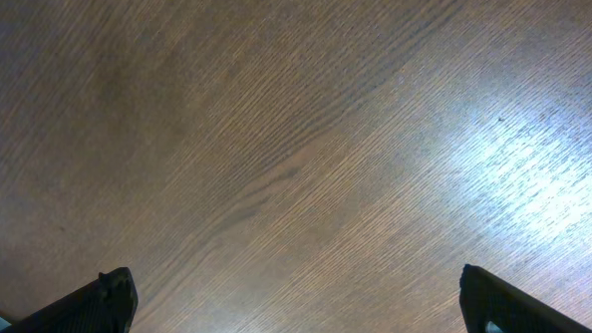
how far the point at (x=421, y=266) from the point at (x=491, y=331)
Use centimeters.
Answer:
Roughly 21.8 cm.
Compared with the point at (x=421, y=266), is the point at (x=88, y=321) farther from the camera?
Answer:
No.
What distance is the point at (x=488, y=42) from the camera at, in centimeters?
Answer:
Roughly 23.0 cm.
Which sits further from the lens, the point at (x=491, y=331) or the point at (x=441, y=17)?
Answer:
The point at (x=441, y=17).
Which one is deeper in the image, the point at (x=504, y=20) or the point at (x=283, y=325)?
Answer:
The point at (x=283, y=325).
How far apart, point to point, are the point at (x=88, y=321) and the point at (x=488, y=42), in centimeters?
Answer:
Roughly 27.3 cm.
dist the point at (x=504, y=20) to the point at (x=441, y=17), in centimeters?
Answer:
Roughly 4.4 cm.
